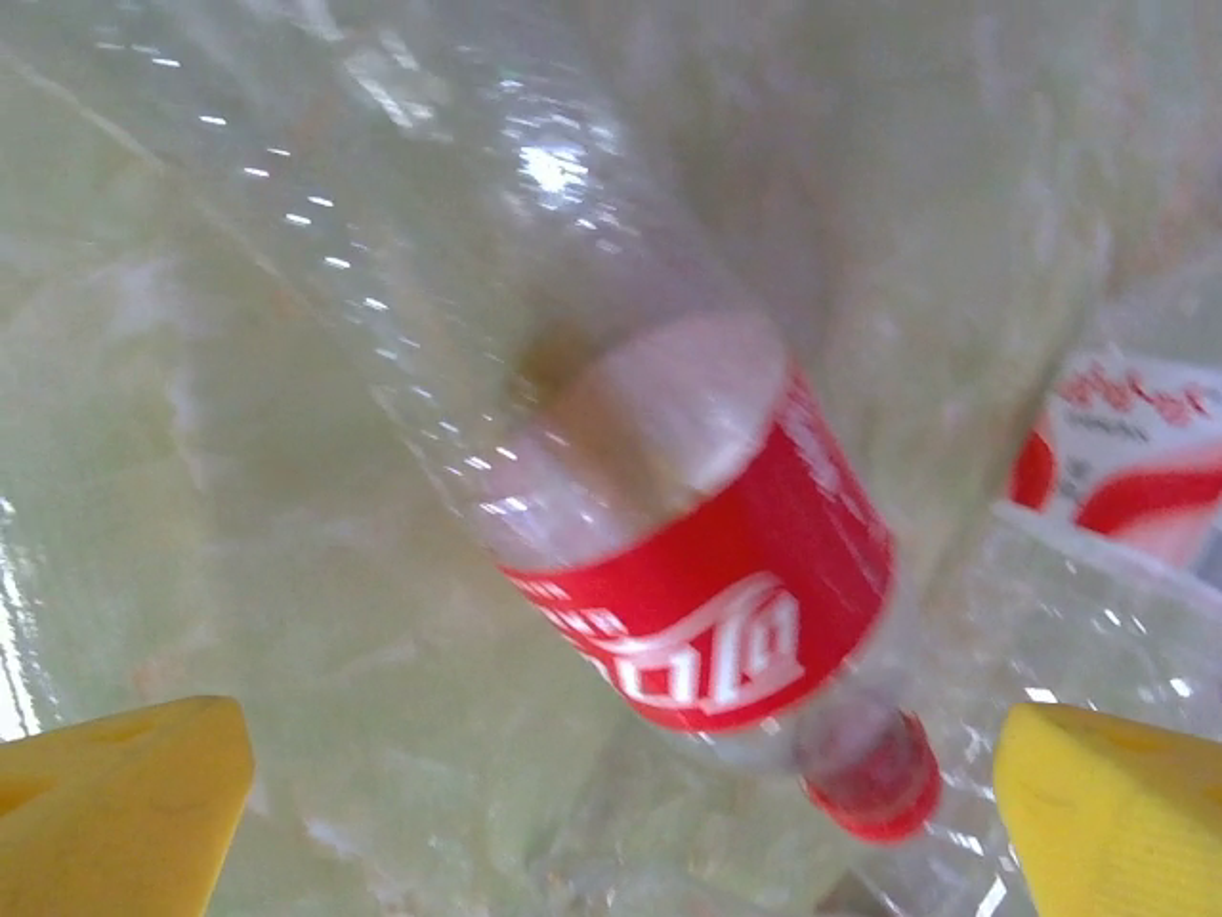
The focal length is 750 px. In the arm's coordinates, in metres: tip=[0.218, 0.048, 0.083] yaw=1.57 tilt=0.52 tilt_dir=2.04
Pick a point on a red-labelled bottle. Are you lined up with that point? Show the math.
Red-labelled bottle: at (707, 574)
Where the gripper would land: (553, 615)
Error right in the image ~ 0.019 m
Error up in the image ~ 0.009 m
Image right, in the arm's axes = (cos(yaw), sin(yaw)) = (cos(1.57), sin(1.57)) = (0.001, 1.000)
Image up, in the arm's axes = (-sin(yaw), cos(yaw)) = (-1.000, 0.001)
Move = error right * image right + error up * image up = 0.019 * (0.001, 1.000) + 0.009 * (-1.000, 0.001) = (-0.009, 0.019) m
Goal = tip + move = (0.218, 0.048) + (-0.009, 0.019) = (0.209, 0.067) m
Distance to move = sqrt((-0.009)**2 + 0.019**2) = 0.021 m
Lined up (within 0.02 m)? 0.021 >= 0.02, so no
